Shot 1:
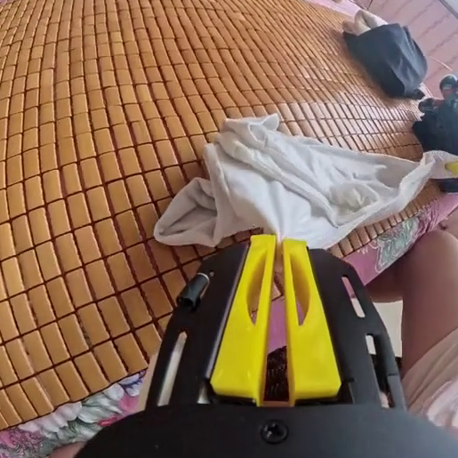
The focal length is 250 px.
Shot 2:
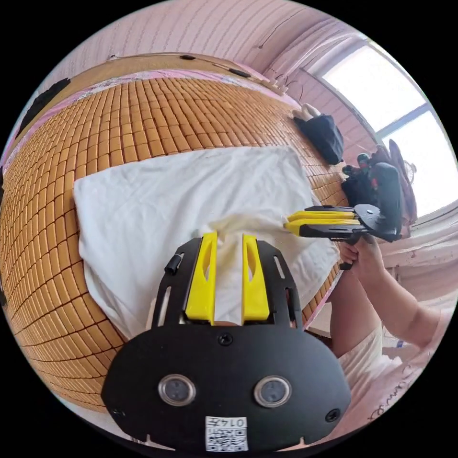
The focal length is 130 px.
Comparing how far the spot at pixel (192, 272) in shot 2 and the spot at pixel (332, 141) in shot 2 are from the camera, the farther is the spot at pixel (332, 141) in shot 2.
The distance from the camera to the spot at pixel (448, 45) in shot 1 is 92 cm.
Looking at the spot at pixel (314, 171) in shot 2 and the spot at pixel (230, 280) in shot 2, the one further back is the spot at pixel (314, 171) in shot 2.
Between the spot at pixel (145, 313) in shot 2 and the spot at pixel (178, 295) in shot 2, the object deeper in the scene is the spot at pixel (145, 313) in shot 2.
